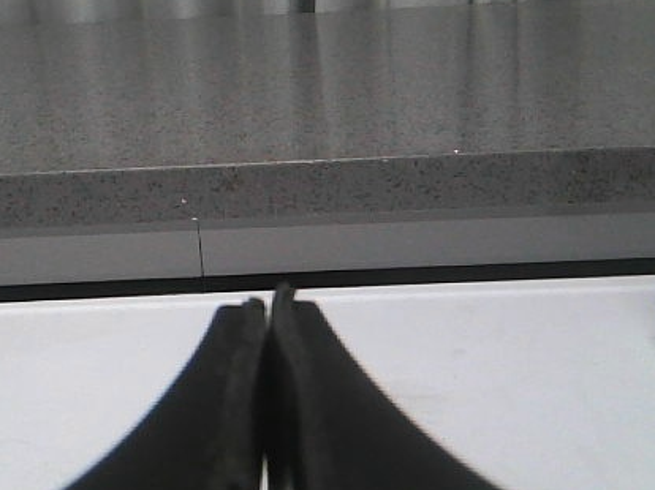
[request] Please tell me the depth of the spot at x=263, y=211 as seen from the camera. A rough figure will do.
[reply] ~0.52 m.
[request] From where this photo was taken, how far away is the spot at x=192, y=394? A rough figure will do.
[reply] ~0.09 m.
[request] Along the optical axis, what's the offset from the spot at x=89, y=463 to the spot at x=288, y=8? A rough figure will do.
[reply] ~0.68 m.
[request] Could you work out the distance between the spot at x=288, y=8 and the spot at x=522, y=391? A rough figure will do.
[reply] ~0.77 m.
